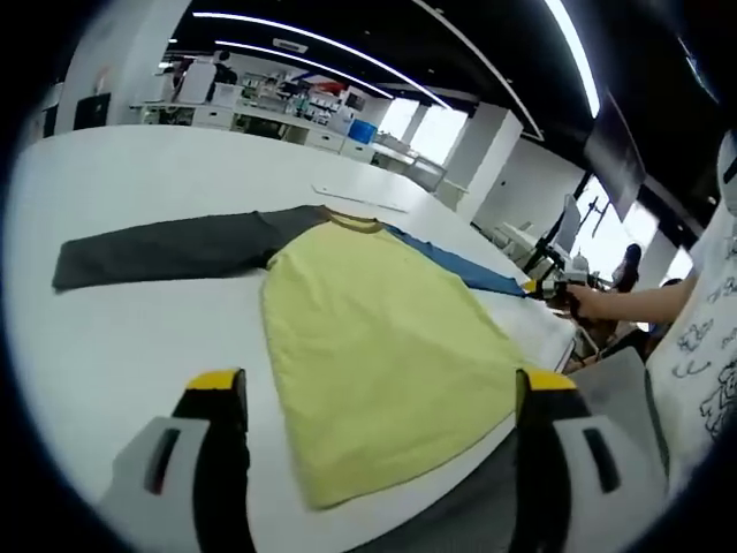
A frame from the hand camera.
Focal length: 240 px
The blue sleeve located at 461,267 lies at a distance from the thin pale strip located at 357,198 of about 314 mm.
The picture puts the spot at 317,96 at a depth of 4758 mm.
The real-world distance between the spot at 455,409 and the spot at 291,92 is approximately 6412 mm.
